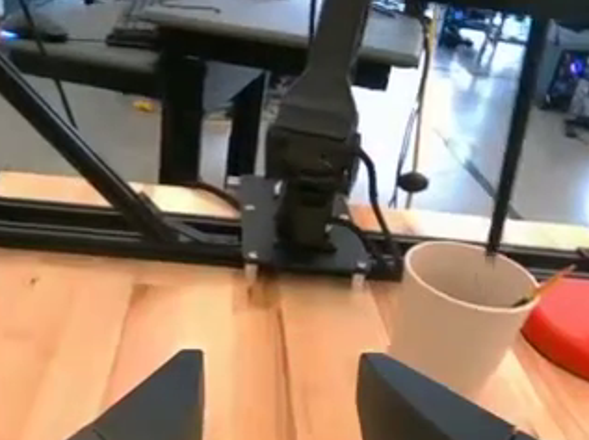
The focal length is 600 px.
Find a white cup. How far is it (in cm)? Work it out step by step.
Location: (459, 314)
Endpoints: (404, 282), (513, 342)
Apparent size = sqrt((513 - 404)^2 + (342 - 282)^2) = 124 px
Actual size ≈ 7.7 cm
Distance from the camera = focal length * actual size / apparent size = 600 * 7.7 / 124 = 37.3 cm
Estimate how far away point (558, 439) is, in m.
0.446
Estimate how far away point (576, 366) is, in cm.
51.0
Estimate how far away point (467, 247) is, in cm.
42.2
